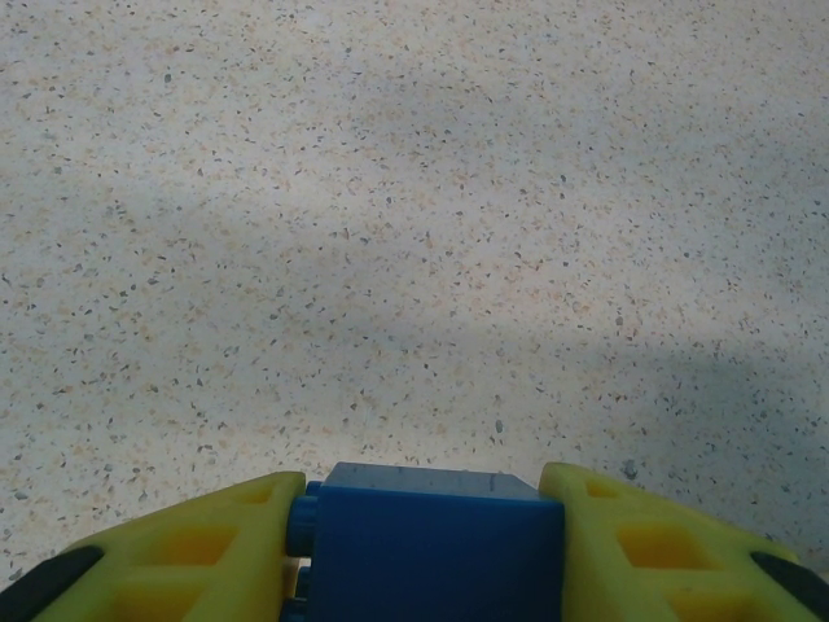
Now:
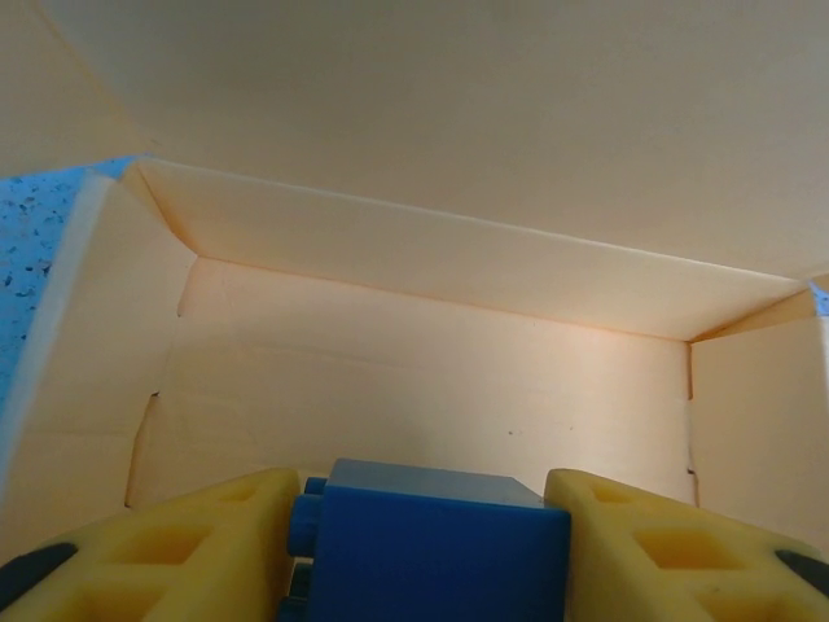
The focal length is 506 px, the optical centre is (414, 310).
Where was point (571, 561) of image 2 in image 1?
on the gripper
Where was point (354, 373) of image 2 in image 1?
[755, 514]
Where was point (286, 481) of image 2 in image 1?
on the gripper
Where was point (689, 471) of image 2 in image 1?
out of view
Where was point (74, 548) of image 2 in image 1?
on the gripper
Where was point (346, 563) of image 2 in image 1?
moved
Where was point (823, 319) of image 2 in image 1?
out of view
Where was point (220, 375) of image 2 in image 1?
[691, 487]
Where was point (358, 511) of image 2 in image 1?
moved
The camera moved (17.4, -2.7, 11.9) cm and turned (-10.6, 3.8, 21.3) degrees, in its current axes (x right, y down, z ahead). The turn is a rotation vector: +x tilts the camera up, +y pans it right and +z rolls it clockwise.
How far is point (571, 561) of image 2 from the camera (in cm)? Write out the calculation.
Match in image 1: it moves with the camera, so can't triangulate
Depth by eye ≈ 7.7 cm
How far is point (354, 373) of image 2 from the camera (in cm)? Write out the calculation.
Match in image 1: (755, 514)
Lens distortion: small
Corrected for the turn = (755, 514) rotated by (10.6, -3.8, -21.3) degrees = (729, 289)
Shift in x = 729 - 354 = 375 px
Pixels from centre = 729 - 414 = 315 px
Depth = (focal length * move right - pixels from centre * move ahead) / shift = (506 * 17.4 - 315 * 11.9) / 375 = (8804.4 - 3748.5) / 375 = 5055.9 / 375 = 13.5 cm
